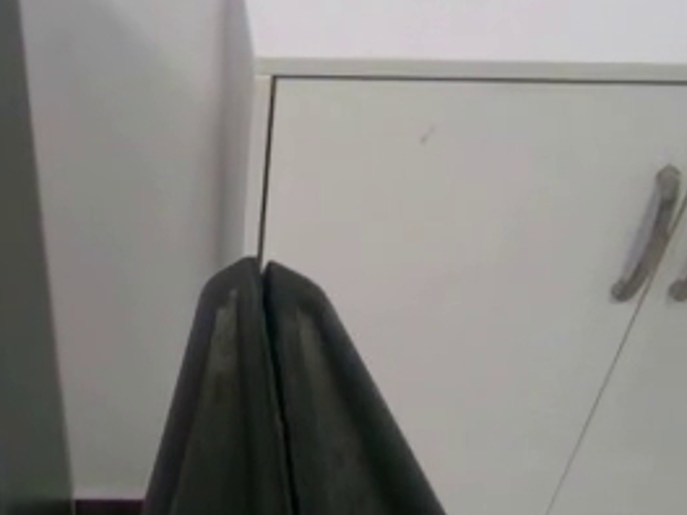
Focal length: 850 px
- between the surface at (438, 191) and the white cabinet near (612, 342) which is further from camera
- The white cabinet near (612, 342).
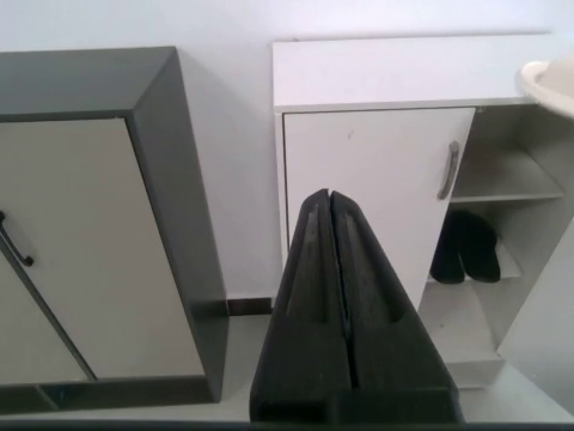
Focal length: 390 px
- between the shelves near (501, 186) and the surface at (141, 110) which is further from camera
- The shelves near (501, 186).
